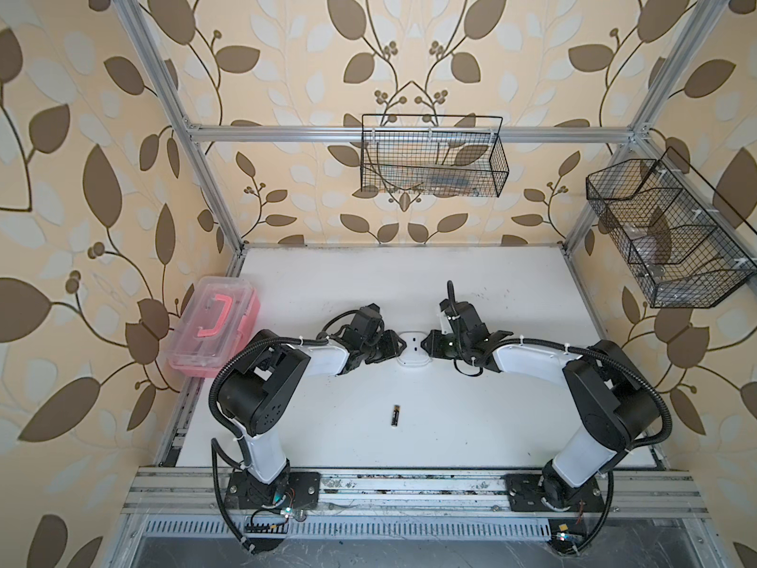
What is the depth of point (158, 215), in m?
0.852
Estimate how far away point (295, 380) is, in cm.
51.2
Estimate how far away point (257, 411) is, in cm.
47.8
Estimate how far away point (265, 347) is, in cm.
52.5
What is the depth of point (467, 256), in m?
1.219
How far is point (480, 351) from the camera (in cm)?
69.3
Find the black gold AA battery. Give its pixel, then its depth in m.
(396, 414), 0.853 m
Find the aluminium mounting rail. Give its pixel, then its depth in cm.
(150, 493), 76.2 cm
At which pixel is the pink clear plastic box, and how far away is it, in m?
(221, 314), 0.912 m
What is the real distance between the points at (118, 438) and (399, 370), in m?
0.637
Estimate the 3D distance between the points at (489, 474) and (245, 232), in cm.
105.0
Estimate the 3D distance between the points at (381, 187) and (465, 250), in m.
0.370
